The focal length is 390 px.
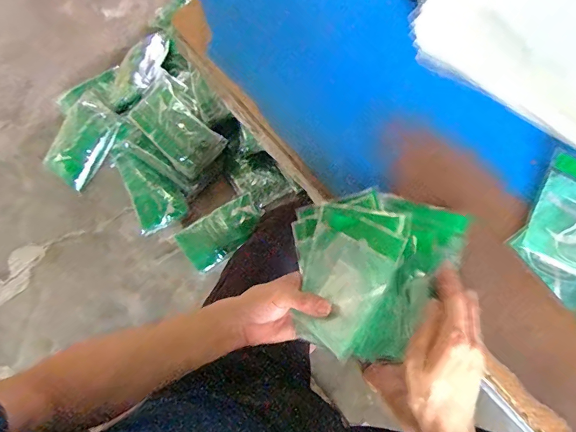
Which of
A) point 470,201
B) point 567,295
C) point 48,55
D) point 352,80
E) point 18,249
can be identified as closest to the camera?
point 567,295

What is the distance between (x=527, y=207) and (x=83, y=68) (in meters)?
1.651

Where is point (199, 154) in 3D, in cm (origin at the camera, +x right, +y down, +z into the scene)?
(-25.6, -17.9, 119.3)

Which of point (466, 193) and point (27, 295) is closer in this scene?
point (466, 193)

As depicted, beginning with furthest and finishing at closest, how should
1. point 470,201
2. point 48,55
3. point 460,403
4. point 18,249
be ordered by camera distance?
1. point 48,55
2. point 18,249
3. point 470,201
4. point 460,403

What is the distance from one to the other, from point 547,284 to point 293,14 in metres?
0.473

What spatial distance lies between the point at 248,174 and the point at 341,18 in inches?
28.45

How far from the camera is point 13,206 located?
129.7 cm

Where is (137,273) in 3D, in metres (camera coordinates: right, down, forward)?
(-0.465, 0.183, 1.271)

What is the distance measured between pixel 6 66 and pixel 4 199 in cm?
47.7

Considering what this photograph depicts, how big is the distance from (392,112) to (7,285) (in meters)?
1.268

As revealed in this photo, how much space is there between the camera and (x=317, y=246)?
17.91 inches

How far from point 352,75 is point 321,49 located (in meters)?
0.055

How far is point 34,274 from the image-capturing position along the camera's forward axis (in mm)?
1261

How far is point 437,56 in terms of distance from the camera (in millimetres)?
532

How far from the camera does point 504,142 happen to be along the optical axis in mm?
491

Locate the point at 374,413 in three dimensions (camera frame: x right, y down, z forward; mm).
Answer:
(246, 555, 1045)

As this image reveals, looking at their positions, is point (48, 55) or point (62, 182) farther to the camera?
point (48, 55)

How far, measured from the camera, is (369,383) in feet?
3.461

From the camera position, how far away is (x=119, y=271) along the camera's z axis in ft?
4.194

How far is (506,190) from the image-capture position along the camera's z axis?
470mm

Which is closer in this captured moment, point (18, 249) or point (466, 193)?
point (466, 193)

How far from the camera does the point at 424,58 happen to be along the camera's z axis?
0.520 metres
